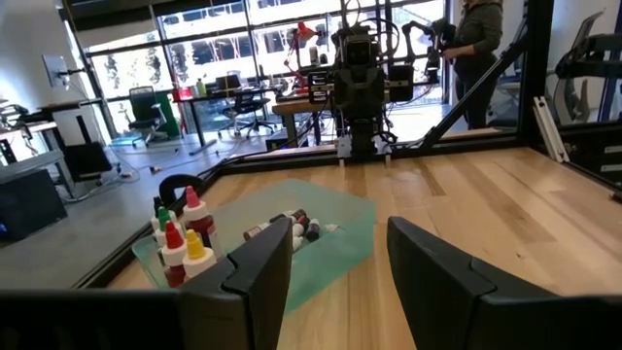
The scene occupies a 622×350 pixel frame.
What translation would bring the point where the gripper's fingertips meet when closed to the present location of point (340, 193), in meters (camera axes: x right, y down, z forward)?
(0.028, 0.003, 0.325)

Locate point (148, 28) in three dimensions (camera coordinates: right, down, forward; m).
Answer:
(-2.249, -2.042, 4.258)

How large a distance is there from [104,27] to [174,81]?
3.790ft

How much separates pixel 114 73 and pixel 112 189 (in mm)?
1791

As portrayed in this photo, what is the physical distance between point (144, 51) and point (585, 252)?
510.3 cm

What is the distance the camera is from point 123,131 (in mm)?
4602

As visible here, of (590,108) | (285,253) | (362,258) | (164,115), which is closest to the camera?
(285,253)

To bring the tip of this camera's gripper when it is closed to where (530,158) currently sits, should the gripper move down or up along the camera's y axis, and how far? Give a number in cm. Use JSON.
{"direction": "up", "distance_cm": 5.8}

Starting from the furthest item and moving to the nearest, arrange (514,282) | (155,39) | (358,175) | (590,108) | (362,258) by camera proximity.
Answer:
1. (155,39)
2. (590,108)
3. (358,175)
4. (362,258)
5. (514,282)

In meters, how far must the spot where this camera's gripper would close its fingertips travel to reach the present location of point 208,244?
0.32

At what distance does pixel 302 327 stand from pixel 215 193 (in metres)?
0.45

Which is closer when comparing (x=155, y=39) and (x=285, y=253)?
(x=285, y=253)

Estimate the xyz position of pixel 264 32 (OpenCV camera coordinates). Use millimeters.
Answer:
(-628, -1901, 4094)

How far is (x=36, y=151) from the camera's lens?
10.478 feet

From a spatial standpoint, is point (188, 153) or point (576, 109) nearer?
point (576, 109)

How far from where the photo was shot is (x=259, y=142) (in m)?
3.95

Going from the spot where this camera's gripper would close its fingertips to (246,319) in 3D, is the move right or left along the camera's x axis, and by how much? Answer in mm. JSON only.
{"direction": "left", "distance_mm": 23}

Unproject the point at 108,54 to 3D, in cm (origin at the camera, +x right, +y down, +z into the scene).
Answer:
(-285.0, -171.8, 434.1)

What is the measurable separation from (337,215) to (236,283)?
1.299 feet

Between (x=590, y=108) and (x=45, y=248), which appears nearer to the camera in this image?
(x=590, y=108)

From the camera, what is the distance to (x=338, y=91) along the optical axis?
55.2 centimetres

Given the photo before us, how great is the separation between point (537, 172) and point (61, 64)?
15.469 feet

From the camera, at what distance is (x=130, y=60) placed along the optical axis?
4.36 m

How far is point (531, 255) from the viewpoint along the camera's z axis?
35.9 cm

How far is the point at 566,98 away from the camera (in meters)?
2.06

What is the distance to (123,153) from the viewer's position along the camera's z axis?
15.669ft

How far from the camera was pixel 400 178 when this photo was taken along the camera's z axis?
2.051 ft
